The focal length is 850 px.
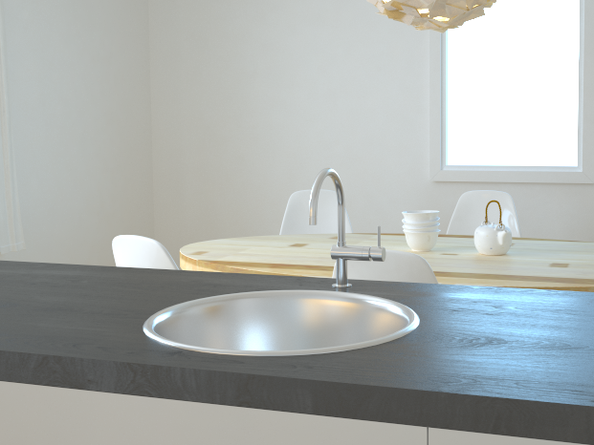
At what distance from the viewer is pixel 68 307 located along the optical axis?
1390 mm

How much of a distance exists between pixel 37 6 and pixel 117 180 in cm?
118

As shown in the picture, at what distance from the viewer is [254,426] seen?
1003mm

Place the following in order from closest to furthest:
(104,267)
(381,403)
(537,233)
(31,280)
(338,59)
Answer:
(381,403), (31,280), (104,267), (537,233), (338,59)

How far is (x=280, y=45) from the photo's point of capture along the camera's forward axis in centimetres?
521

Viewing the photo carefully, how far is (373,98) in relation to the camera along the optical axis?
198 inches

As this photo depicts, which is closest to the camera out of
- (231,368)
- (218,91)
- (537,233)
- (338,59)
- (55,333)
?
(231,368)

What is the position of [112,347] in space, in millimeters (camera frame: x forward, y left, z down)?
(1136, 240, 163)

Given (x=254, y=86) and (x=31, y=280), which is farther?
(x=254, y=86)

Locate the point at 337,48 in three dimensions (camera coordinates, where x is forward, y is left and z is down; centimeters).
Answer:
(507, -24, -105)

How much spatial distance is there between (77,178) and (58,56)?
69 centimetres

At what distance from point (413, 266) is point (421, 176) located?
2781 millimetres

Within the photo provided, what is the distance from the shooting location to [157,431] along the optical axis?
1.06 meters

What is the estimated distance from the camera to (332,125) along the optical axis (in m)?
5.14

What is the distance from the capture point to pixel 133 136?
5.43 metres

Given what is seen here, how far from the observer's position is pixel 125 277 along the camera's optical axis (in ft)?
5.40

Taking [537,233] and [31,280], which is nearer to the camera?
[31,280]

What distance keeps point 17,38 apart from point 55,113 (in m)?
0.47

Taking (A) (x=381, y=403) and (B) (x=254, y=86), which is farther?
(B) (x=254, y=86)

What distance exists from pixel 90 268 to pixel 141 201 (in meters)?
3.84

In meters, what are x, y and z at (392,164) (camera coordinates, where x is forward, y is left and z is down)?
(5.02, -0.57, -0.35)

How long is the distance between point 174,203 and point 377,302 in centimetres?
435

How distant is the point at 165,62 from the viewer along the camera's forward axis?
5.53 m
